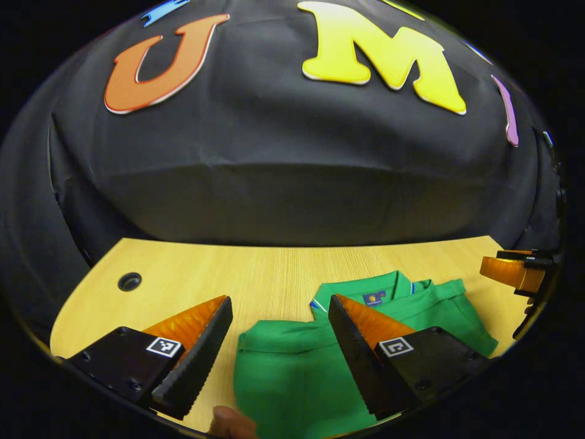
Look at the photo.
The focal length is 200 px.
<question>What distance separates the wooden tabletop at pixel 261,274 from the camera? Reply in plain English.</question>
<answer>The estimated depth of the wooden tabletop at pixel 261,274 from the camera is 29.2 cm.</answer>
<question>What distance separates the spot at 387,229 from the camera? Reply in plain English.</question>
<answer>The estimated depth of the spot at 387,229 from the camera is 35.8 cm.</answer>
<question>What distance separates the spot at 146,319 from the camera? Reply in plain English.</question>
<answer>The estimated depth of the spot at 146,319 from the camera is 18.1 cm.</answer>
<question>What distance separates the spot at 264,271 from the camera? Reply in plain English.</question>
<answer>The estimated depth of the spot at 264,271 from the camera is 29.9 cm.</answer>
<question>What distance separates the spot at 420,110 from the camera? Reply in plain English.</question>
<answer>The estimated depth of the spot at 420,110 from the camera is 22.9 cm.</answer>
